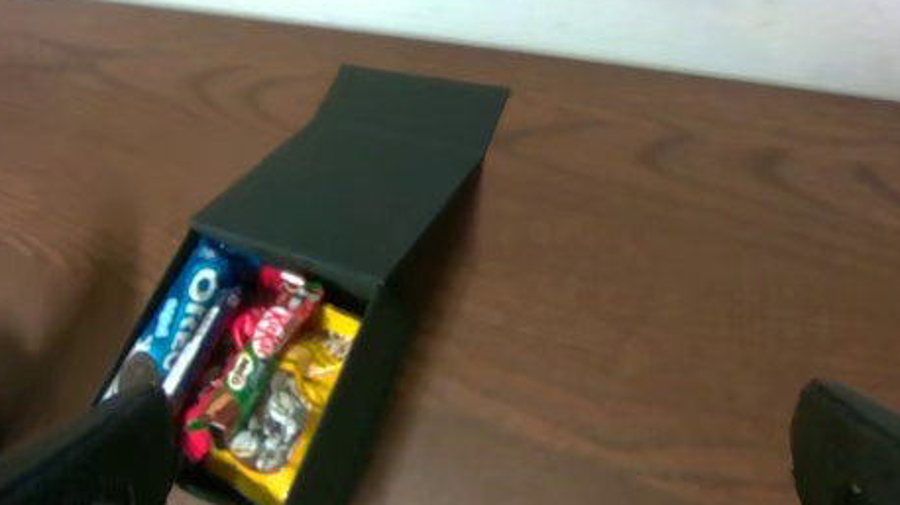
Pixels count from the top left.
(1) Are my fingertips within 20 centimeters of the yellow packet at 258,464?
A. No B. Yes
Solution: A
